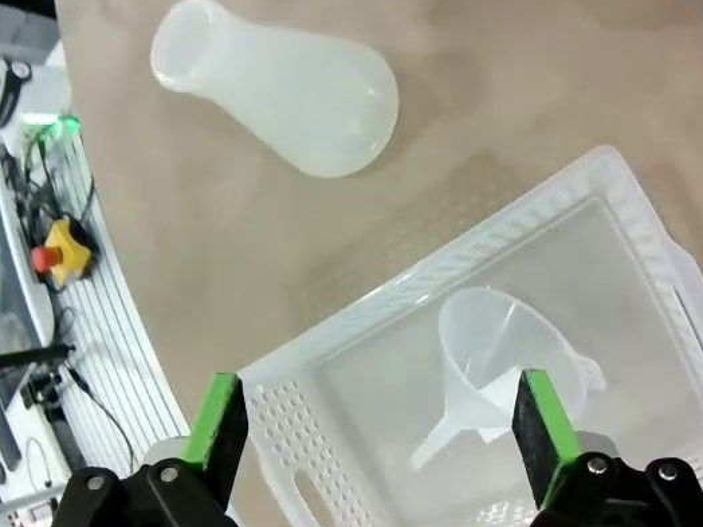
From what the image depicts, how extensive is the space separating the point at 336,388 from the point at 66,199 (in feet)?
2.231

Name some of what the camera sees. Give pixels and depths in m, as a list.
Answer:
- funnel (498, 357): 0.315 m

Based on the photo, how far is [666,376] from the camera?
26.4cm

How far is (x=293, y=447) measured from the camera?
33.9 cm

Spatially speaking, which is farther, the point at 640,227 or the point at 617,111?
the point at 617,111

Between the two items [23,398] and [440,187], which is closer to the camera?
[440,187]

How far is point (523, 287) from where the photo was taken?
0.307 meters

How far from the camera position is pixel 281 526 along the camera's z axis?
41.0cm

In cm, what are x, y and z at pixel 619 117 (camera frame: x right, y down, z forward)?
(17.2, -9.4, 27.1)

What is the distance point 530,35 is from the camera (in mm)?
292

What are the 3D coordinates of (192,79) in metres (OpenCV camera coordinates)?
(-0.076, -0.087, 0.211)

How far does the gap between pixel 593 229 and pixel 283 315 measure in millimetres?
246

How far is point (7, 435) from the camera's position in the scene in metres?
0.894

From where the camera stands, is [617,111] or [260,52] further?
[617,111]

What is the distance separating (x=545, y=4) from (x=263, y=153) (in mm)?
252

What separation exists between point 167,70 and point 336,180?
0.567ft

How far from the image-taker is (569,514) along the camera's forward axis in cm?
8.2

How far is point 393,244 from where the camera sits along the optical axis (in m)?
0.348
